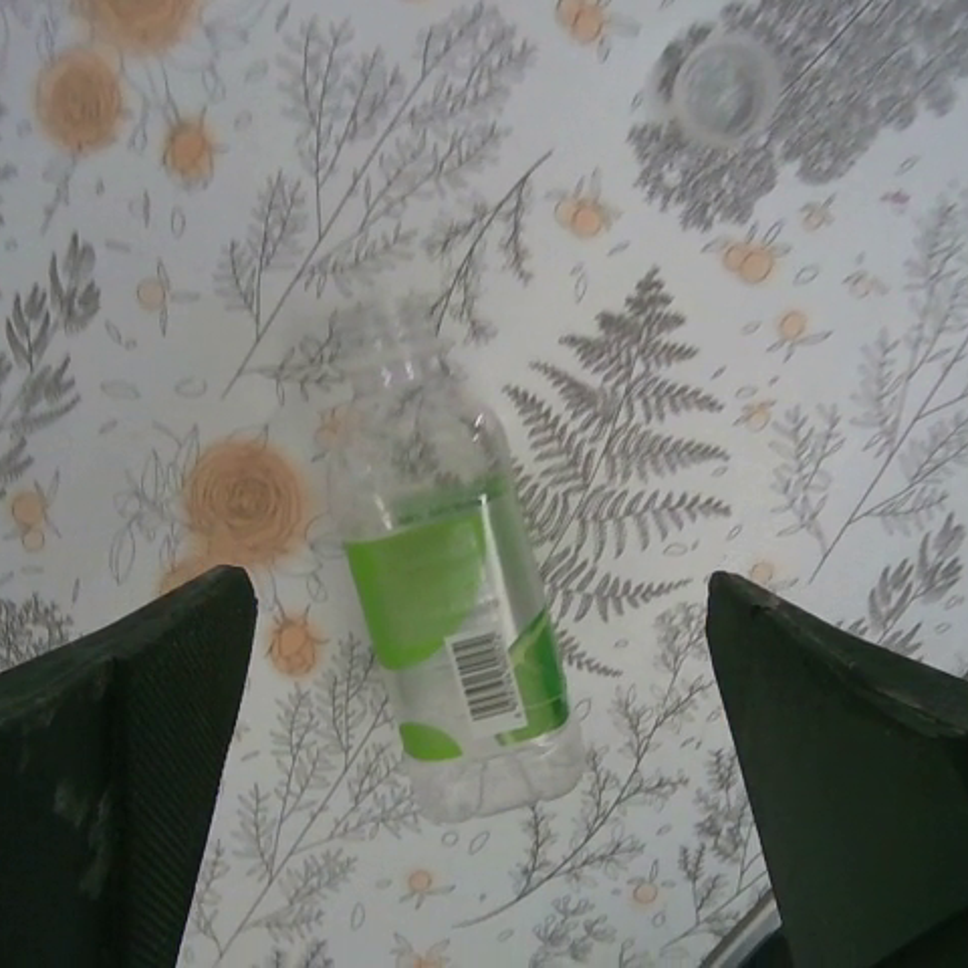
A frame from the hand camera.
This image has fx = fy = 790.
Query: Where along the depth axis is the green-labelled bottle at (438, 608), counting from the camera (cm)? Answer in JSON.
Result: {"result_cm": 22.9}
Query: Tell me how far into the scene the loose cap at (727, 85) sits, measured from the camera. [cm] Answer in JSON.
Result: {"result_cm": 25.8}
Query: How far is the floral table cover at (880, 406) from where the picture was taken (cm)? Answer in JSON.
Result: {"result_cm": 27.8}
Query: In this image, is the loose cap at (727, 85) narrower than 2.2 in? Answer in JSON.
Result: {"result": true}
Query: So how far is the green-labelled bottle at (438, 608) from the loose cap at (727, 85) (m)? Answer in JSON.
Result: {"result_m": 0.194}
